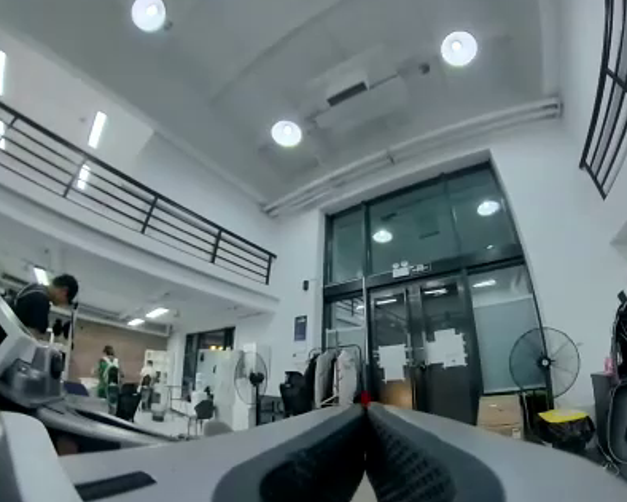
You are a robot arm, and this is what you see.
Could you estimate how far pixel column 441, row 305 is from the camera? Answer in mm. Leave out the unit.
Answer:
3339
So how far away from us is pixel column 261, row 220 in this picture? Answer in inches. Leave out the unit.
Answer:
242.4
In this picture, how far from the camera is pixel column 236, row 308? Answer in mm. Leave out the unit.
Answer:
5283
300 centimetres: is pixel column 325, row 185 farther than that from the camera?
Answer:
Yes.
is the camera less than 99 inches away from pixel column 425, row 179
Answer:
No.
